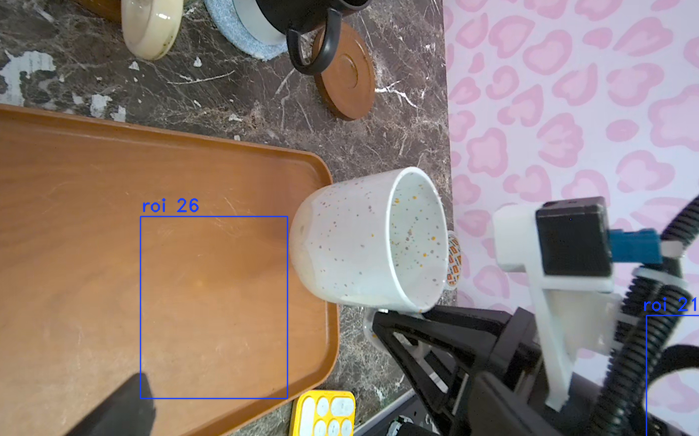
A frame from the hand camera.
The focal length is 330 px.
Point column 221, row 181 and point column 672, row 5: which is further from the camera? Point column 672, row 5 is farther.
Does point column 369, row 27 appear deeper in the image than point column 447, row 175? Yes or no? no
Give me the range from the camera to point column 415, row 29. Approximately 57 centimetres.
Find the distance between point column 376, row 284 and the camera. Close to 21 centimetres.
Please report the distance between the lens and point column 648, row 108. Estimated at 56 centimetres.
